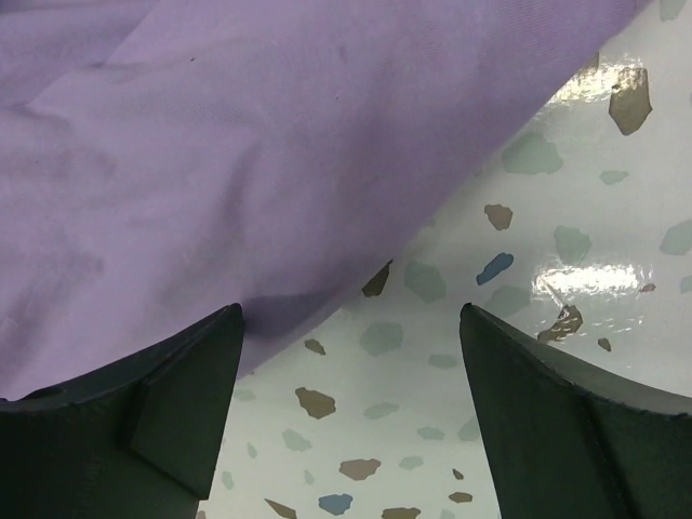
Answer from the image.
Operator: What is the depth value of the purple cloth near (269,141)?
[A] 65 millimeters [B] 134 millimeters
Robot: B
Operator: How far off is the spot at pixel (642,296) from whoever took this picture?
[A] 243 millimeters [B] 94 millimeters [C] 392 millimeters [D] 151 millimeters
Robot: D
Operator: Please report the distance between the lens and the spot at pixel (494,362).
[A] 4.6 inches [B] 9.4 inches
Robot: A
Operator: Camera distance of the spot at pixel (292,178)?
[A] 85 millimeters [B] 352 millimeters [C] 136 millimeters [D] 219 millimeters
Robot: C
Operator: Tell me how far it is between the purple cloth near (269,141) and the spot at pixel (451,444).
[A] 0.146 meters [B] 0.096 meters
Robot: A
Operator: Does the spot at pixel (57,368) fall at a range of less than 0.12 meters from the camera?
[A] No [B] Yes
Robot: A
